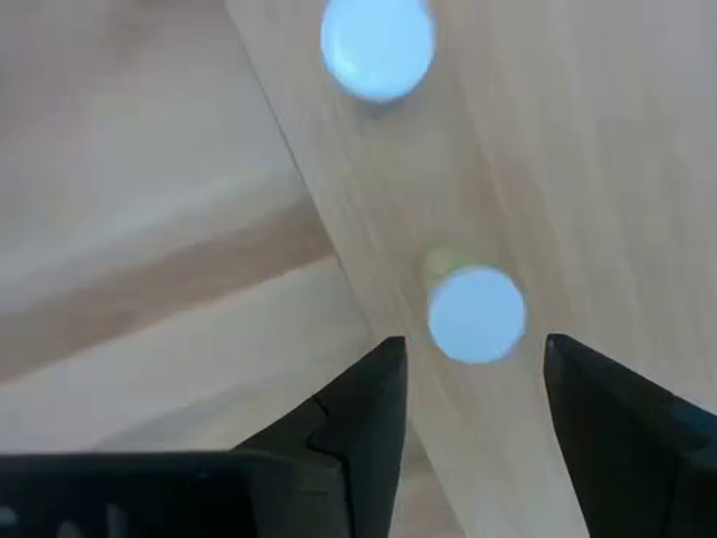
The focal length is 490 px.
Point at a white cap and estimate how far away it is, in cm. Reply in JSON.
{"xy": [375, 30], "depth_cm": 11.4}
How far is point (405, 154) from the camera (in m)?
0.18
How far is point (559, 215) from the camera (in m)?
0.19
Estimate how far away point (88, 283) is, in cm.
22.0
